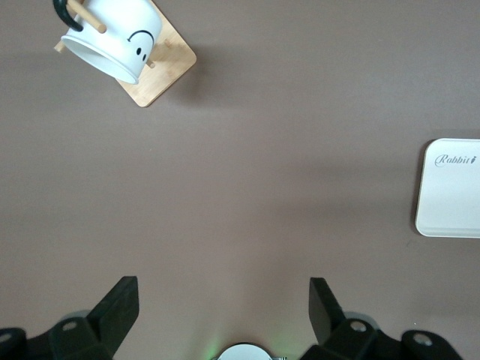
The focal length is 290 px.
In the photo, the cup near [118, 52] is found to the left of the gripper.
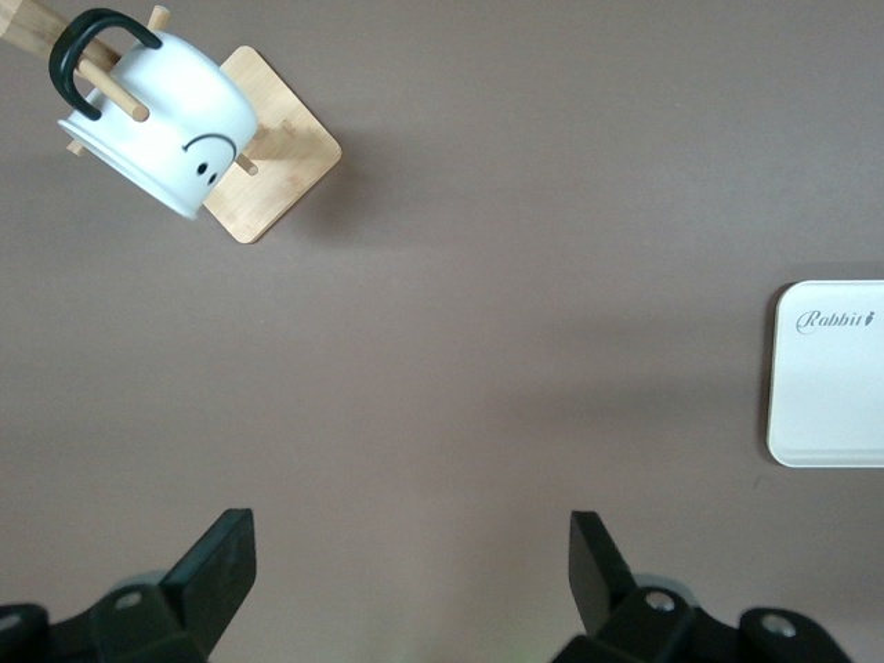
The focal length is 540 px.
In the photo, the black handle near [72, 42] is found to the left of the gripper.
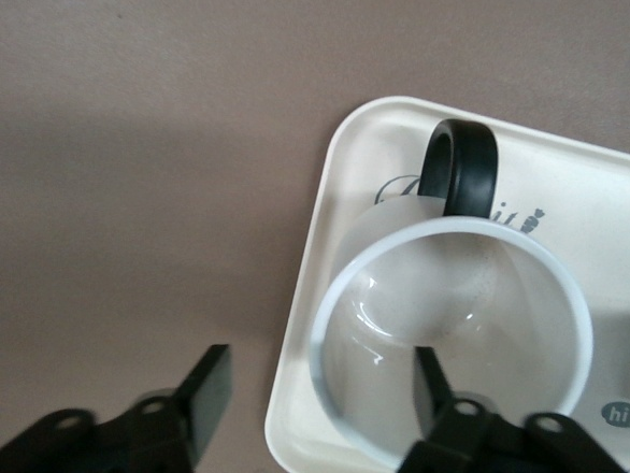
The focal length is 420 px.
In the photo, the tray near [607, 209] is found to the right of the gripper.
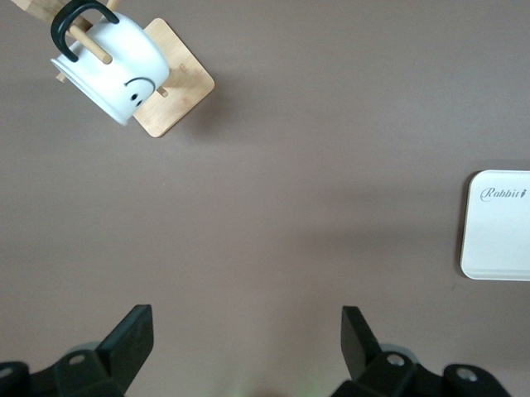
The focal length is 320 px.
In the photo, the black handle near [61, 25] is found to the left of the gripper.
